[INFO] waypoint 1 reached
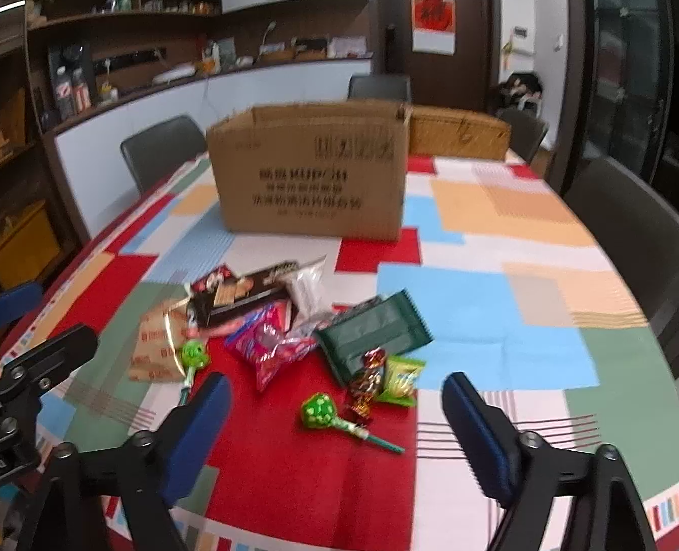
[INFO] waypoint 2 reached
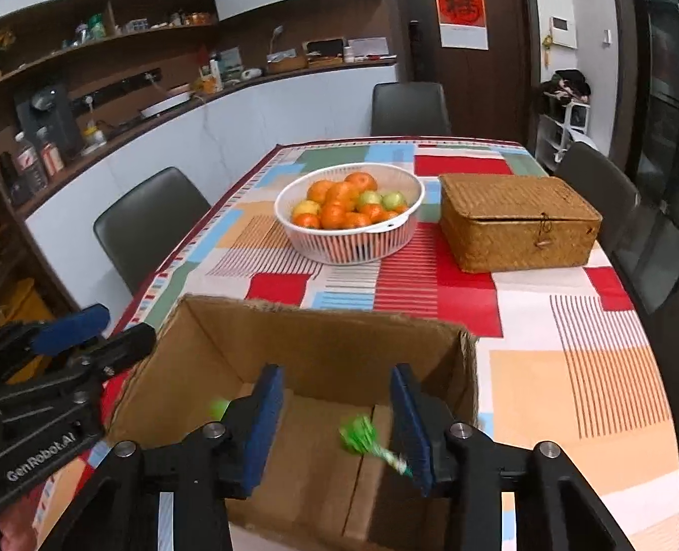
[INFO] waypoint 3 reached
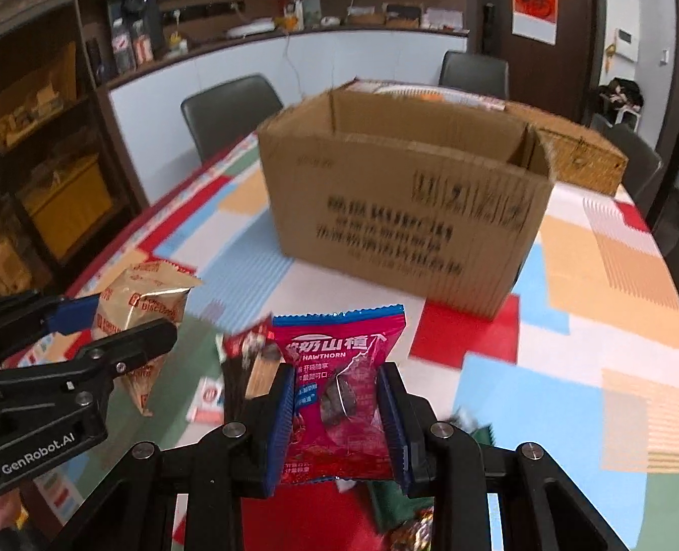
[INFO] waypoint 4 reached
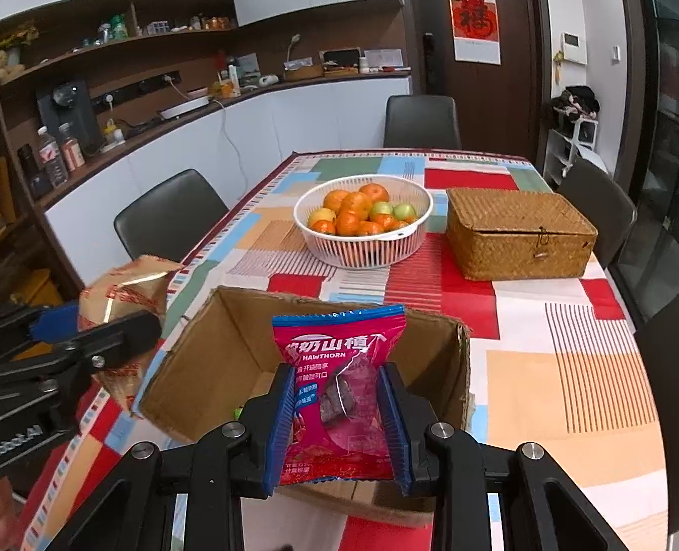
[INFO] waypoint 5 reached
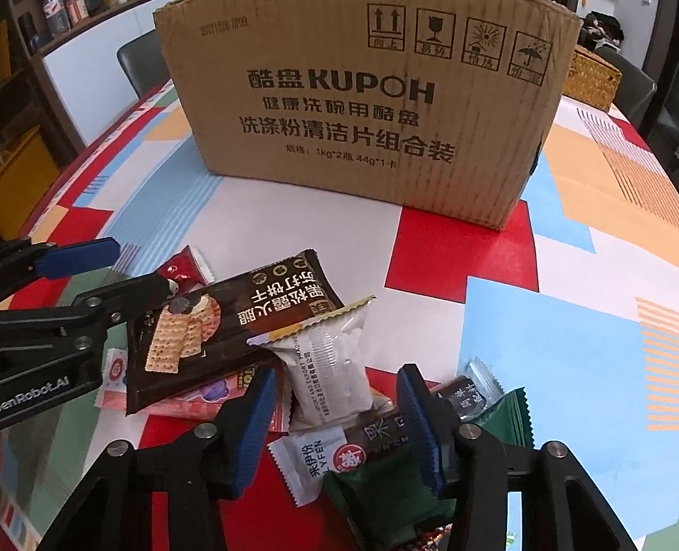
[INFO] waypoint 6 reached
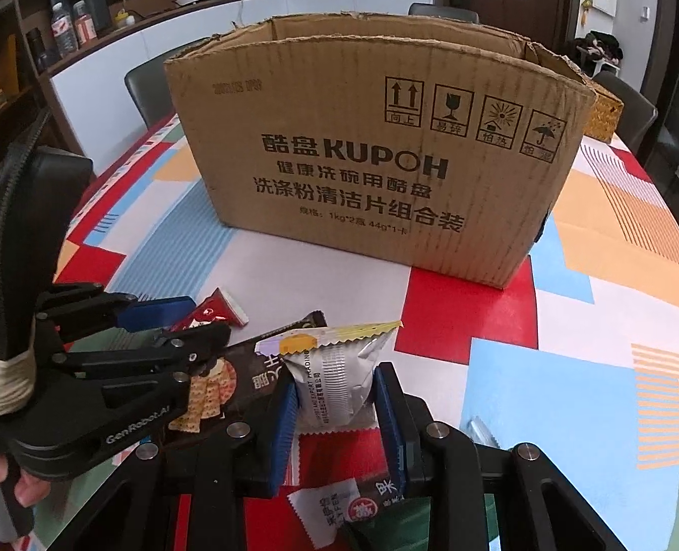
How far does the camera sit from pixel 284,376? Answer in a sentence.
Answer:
Pixel 284,376 sits about 10.1 centimetres away.
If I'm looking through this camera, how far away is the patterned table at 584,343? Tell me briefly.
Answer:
Close to 16.7 centimetres.
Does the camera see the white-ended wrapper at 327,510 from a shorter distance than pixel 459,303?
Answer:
yes
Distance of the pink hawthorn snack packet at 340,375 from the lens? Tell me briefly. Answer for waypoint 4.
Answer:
11.6 centimetres from the camera.
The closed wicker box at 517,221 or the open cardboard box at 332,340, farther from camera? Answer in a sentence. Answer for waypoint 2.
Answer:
It's the closed wicker box.
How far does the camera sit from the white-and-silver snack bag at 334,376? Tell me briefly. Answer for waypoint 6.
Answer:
Close to 10.1 centimetres.
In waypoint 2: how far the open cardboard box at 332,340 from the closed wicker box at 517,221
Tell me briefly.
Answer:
Approximately 31.4 centimetres.
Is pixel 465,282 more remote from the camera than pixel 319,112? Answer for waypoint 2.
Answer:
no
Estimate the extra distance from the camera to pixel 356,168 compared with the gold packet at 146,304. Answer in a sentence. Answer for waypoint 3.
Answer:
My estimate is 8.4 centimetres.
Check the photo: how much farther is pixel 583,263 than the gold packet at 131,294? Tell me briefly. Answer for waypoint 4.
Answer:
by 28.9 centimetres
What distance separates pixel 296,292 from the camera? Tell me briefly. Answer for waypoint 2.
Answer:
Approximately 45.4 centimetres.
